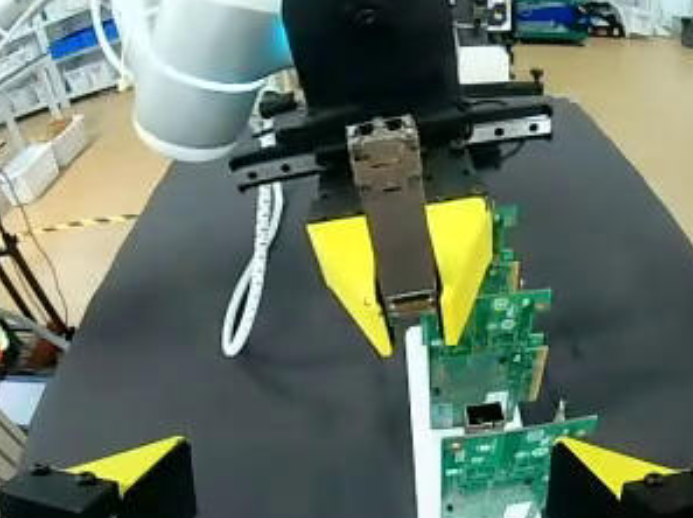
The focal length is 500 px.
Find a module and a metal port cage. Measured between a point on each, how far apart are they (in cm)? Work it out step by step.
Module: at (402, 232), depth ≈ 11.2 cm
Metal port cage: at (484, 414), depth ≈ 18.5 cm
Difference in the image plane ≈ 7.2 cm
Depth difference = 18.5 - 11.2 = 7.3 cm
Straight-line distance = √(difference in the image plane² + depth difference²) = √(7.2² + 7.3²) = 10.3 cm
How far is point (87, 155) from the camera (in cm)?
273.9
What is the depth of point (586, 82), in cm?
279.6
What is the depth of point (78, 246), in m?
1.932
